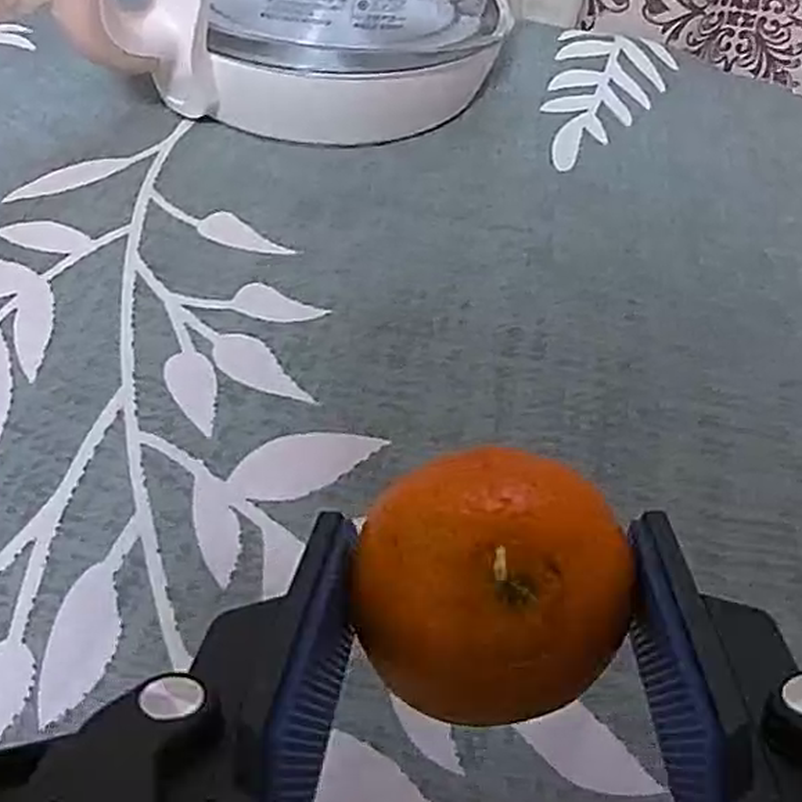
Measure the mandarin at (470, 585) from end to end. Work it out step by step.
Real size ≈ 3.7 cm
Edge pixels: (351, 585), (630, 585)
Size in pixels = 630 - 351 = 279 px
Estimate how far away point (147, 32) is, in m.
0.268
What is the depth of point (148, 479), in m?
0.178
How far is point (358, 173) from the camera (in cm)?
29.2
